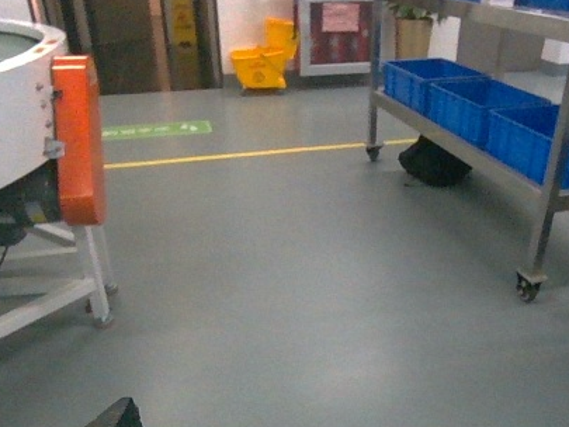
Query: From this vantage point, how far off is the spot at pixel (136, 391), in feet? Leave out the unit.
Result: 5.0
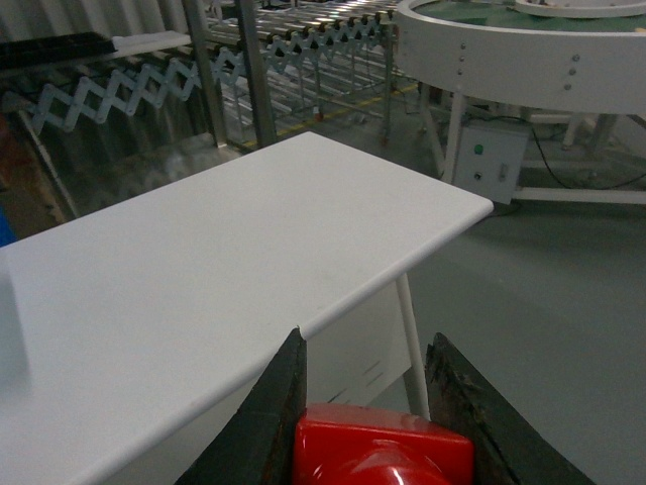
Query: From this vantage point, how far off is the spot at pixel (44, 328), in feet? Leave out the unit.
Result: 1.7
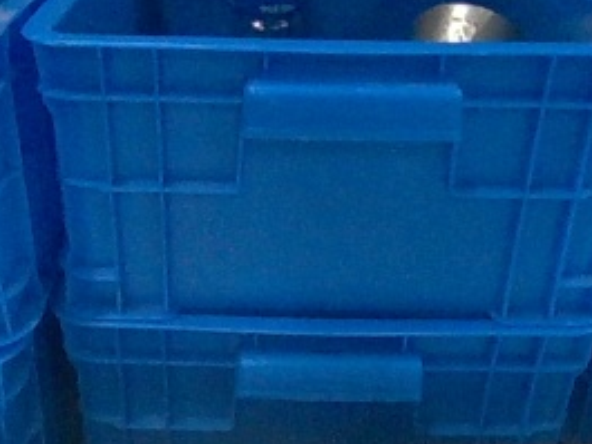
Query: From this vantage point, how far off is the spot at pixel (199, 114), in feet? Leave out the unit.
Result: 1.4
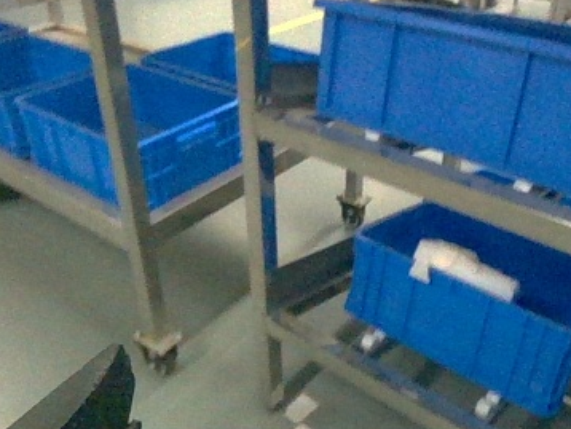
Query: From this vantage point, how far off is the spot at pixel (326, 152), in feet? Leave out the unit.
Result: 3.0
